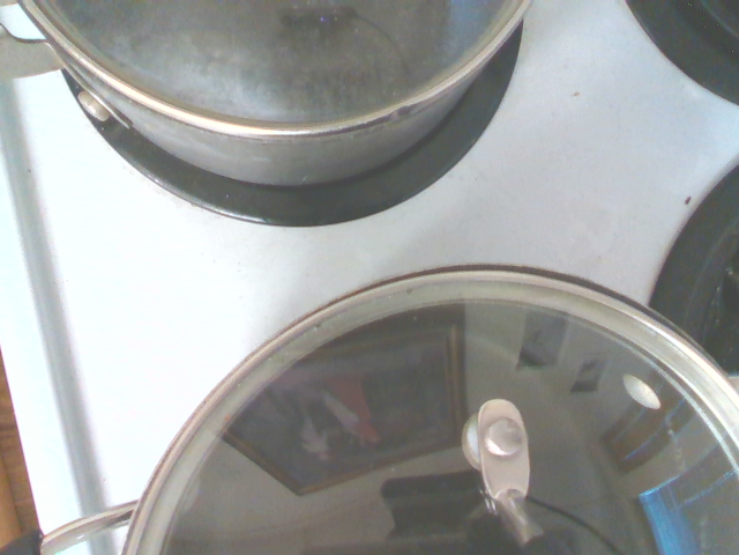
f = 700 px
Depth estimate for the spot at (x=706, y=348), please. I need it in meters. 0.299
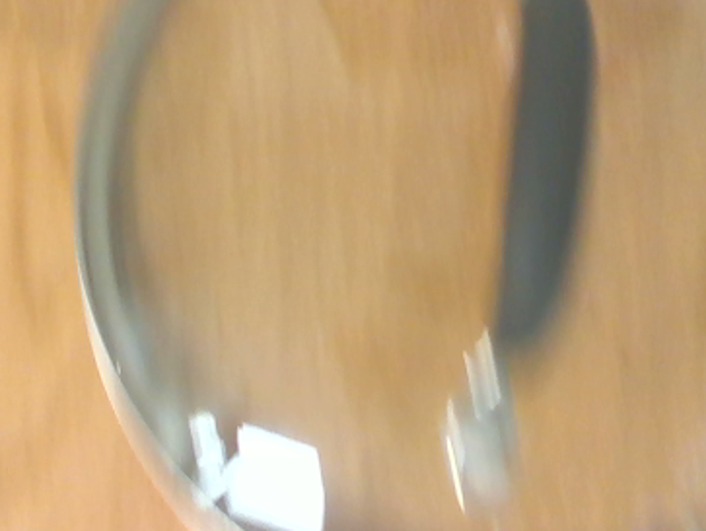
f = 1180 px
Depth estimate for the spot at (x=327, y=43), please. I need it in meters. 0.266
